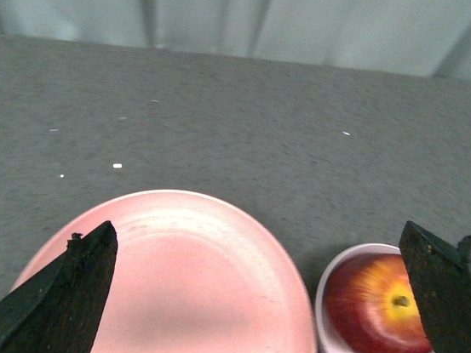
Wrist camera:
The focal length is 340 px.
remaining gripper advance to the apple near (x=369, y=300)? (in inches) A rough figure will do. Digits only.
3
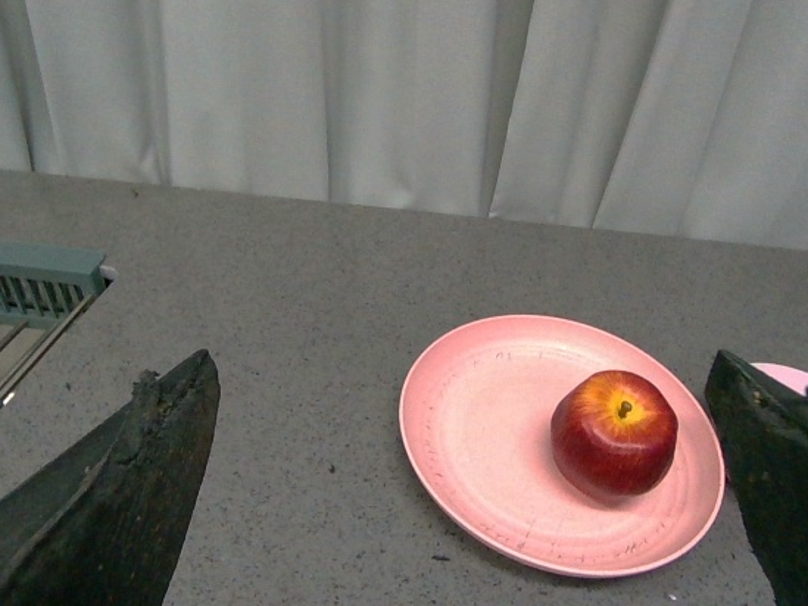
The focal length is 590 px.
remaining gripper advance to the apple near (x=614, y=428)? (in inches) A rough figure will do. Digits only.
7
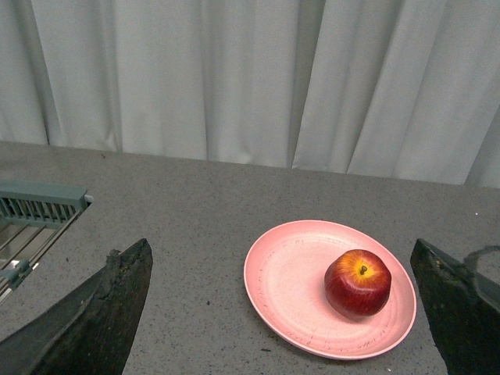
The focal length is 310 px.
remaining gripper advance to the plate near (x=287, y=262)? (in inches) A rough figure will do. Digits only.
11
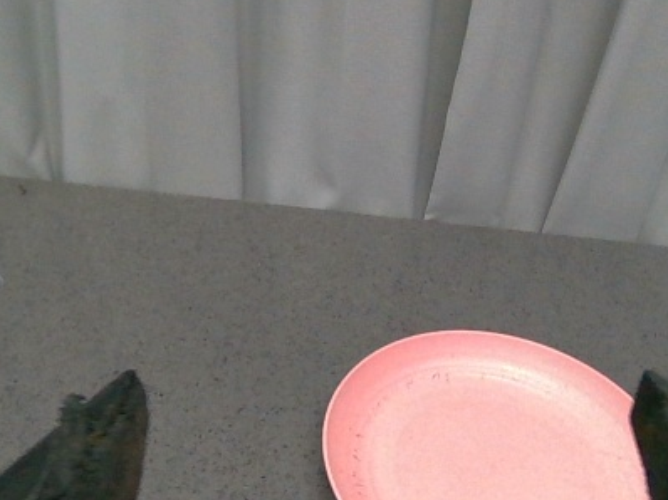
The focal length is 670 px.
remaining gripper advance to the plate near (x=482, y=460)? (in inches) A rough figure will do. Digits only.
10
